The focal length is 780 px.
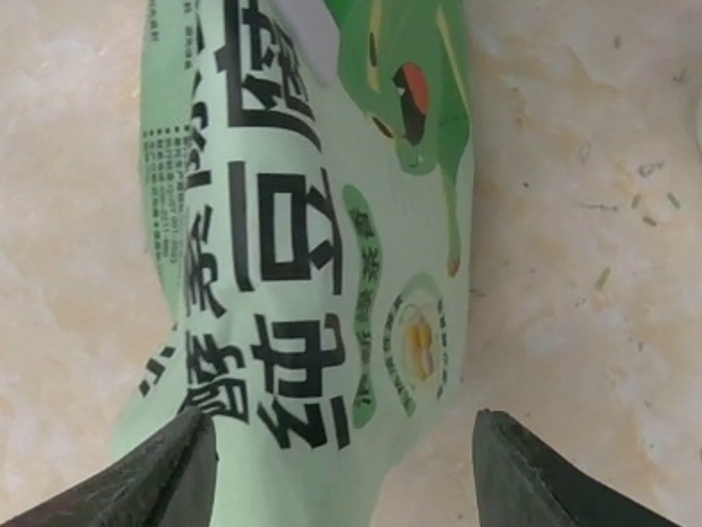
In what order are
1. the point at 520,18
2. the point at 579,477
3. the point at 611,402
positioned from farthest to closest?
the point at 520,18 > the point at 611,402 > the point at 579,477

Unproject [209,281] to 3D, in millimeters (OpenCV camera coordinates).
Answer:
(-27, 4, 152)

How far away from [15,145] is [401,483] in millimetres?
210

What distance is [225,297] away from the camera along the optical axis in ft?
0.496

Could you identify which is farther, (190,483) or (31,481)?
(31,481)

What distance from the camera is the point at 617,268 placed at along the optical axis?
294 millimetres

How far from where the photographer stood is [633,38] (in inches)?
11.95

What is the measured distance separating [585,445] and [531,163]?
4.36 inches

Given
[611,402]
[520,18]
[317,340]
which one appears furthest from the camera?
[520,18]

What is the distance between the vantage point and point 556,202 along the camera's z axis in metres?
0.300

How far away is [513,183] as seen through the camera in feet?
0.992

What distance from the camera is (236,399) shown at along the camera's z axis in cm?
15.4

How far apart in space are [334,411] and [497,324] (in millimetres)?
149

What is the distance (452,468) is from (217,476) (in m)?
0.154

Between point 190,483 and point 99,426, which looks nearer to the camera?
point 190,483

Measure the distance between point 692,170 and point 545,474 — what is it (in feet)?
0.742

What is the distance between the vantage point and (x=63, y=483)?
310 millimetres

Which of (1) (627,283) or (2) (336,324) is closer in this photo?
(2) (336,324)

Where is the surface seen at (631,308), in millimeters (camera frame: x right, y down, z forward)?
(107, 17, 292)

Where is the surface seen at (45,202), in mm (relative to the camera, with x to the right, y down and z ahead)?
(-126, -25, 323)

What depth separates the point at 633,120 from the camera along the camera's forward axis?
0.300m

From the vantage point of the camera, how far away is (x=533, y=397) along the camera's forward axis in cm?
29.3

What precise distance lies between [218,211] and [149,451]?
5.1 cm
